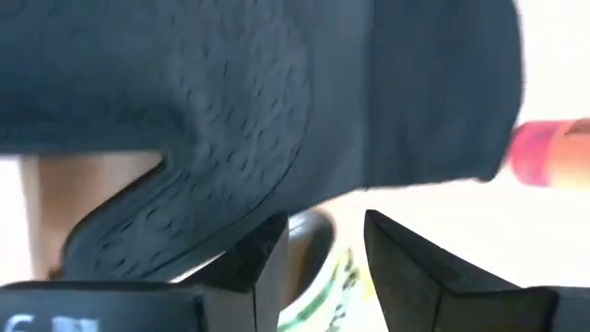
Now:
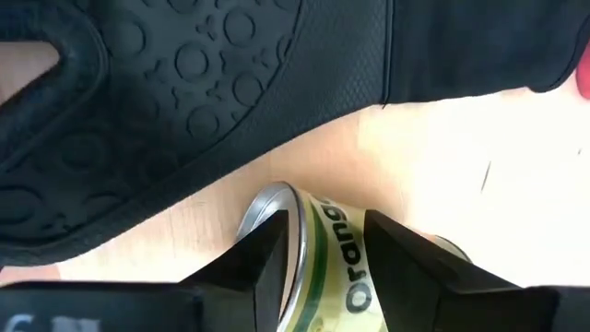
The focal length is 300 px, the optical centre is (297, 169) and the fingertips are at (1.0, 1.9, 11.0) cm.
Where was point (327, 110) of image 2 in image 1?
[325, 190]
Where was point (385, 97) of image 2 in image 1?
[366, 182]
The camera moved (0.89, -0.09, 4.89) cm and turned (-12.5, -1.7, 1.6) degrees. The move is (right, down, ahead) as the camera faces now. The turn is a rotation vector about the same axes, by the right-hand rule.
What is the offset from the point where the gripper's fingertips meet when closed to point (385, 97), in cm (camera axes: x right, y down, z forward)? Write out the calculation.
In image 1: (366, 182)
Lens distortion: small
Without the rotation = (366, 182) rotated by (12.5, 1.7, -1.6) degrees = (376, 114)
Disparity in y = 114 - 97 = 17 px
Pixels from centre = 114 - 169 = -55 px
Depth = (focal length · move down - pixels from centre · move ahead) / disparity = (300 · (-0.09) - (-55) · 4.89) / 17 = (-27 - (-268.95)) / 17 = 241.95 / 17 = 14.2 cm
Right of the camera = (x - centre x) · depth / focal length = (385 - 297) · 14.2 / 300 = 4.2 cm
Down from the camera = (y - centre y) · depth / focal length = (97 - 169) · 14.2 / 300 = -3.4 cm
Offset = (right, down, depth) - fingertips = (4.2, -3.4, 14.2) - (1.0, 1.9, 11.0) = (3.2, -5.3, 3.2) cm
Between the fingers? no
